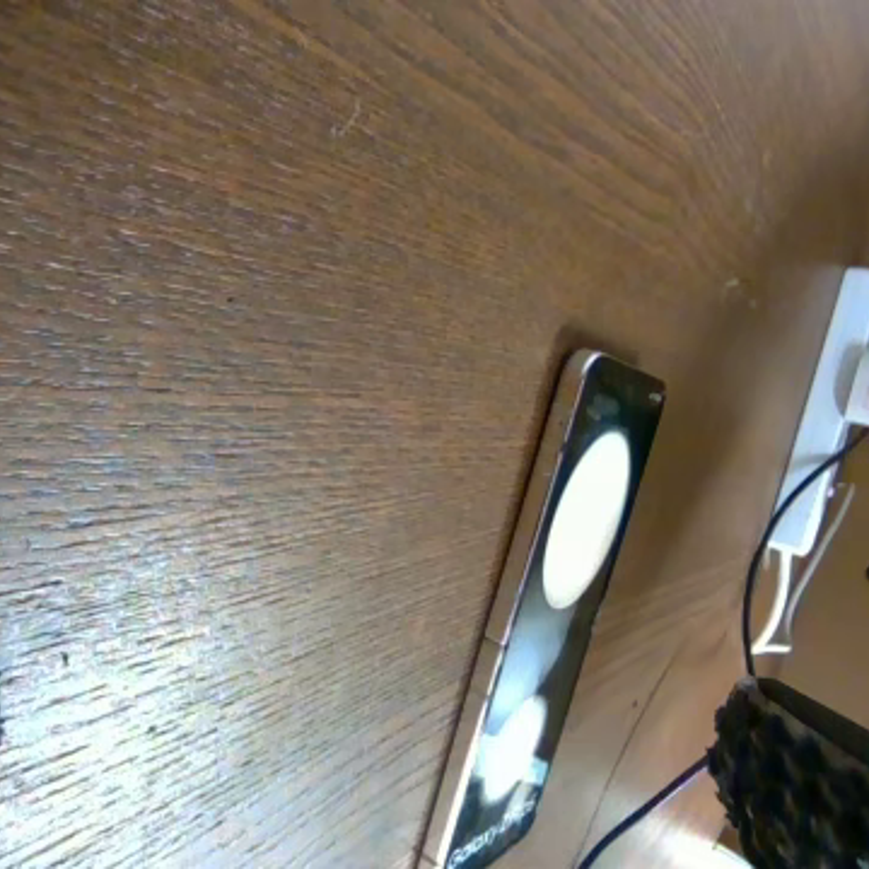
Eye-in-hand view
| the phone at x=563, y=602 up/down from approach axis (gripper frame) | down 0.08 metres |
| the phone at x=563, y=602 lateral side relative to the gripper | right |
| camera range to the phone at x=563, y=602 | 0.24 metres |
